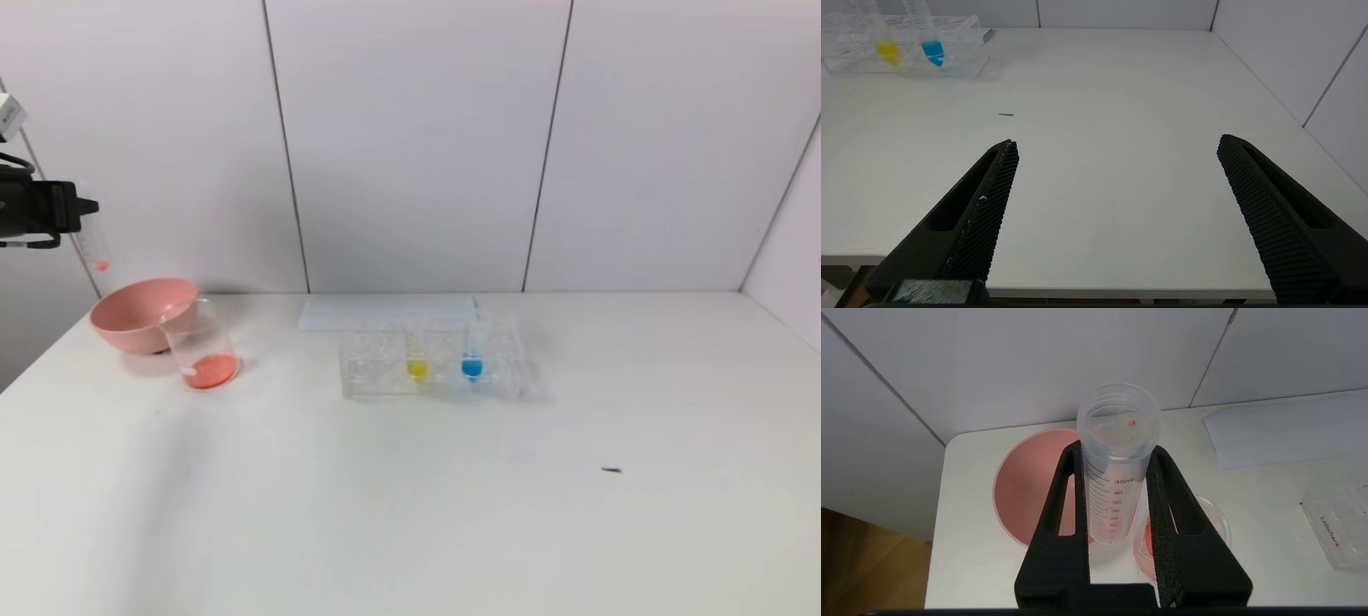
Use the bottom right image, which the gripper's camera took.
Q: Which is closest to the camera between the surface at x=1317, y=438 and the pink bowl at x=1026, y=487?
Options: the surface at x=1317, y=438 | the pink bowl at x=1026, y=487
A: the pink bowl at x=1026, y=487
Q: Determine the additional camera distance of the surface at x=904, y=573 over the surface at x=1136, y=547.
Options: 70.9 centimeters | 44.0 centimeters
A: 70.9 centimeters
Q: Report the depth value at the surface at x=1122, y=488.
Options: 113.0 centimeters | 53.6 centimeters | 12.1 centimeters | 25.4 centimeters
A: 12.1 centimeters
Q: Given the surface at x=905, y=377 and the surface at x=851, y=461, return the one farther from the camera.
Options: the surface at x=905, y=377 | the surface at x=851, y=461
A: the surface at x=851, y=461
Q: Depth reading at the surface at x=939, y=414?
Options: 56.9 centimeters | 38.1 centimeters | 17.1 centimeters | 25.5 centimeters
A: 38.1 centimeters
